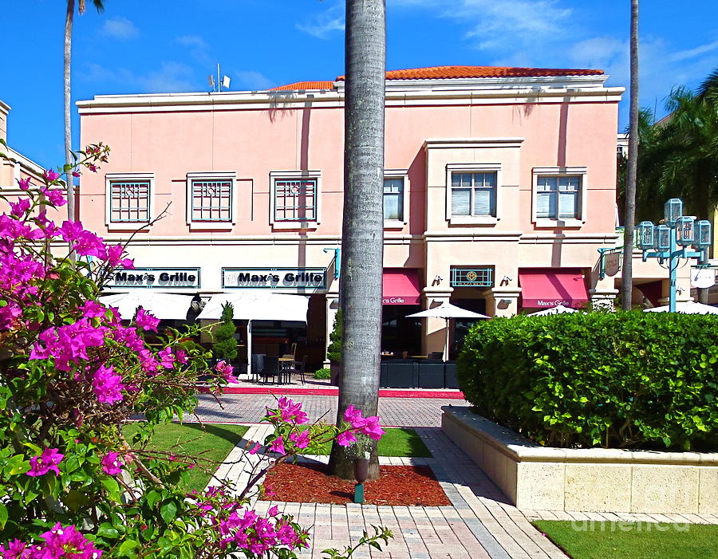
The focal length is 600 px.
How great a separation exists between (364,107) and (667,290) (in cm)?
1979

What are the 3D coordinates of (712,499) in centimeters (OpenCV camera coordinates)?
(374, 233, 638)

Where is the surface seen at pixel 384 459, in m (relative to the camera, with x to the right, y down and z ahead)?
(0.36, 2.59, 8.68)

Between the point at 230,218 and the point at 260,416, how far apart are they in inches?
474

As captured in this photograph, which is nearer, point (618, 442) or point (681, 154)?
point (618, 442)

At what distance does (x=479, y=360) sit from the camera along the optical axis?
8.93m

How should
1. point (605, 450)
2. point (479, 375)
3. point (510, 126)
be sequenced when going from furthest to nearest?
point (510, 126), point (479, 375), point (605, 450)

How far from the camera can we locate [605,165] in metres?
22.3

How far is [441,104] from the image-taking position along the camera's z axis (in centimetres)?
2264

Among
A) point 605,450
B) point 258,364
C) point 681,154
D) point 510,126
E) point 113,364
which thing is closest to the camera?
point 113,364

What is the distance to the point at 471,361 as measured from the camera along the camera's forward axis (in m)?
9.48

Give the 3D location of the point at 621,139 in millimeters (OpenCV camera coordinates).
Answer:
(17367, -9277, 39906)

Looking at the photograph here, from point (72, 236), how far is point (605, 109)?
23300 mm

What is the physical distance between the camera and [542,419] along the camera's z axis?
668 cm

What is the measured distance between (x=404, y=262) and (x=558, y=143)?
7.28 m

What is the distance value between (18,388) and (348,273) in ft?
18.2

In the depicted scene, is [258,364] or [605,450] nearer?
[605,450]

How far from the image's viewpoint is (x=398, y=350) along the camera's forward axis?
79.1 ft

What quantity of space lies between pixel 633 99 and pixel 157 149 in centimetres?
1772

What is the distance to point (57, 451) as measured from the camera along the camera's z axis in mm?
2059

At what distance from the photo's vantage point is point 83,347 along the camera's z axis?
2.06 meters

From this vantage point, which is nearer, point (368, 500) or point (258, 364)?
point (368, 500)

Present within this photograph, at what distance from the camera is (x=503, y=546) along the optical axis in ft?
17.6
